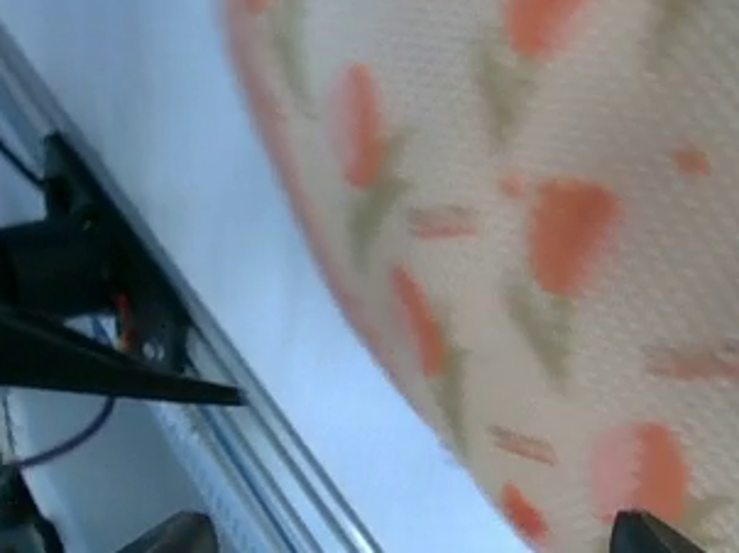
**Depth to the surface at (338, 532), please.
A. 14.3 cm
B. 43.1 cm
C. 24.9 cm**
B

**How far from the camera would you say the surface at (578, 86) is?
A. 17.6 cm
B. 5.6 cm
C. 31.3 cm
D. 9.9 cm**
A

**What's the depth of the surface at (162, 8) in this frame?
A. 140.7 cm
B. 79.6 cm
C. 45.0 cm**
C

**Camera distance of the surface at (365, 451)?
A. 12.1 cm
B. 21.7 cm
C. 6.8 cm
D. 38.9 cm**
D

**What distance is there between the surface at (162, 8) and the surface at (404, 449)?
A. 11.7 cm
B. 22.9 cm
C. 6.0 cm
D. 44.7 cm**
B

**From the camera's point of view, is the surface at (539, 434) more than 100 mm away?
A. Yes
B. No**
A

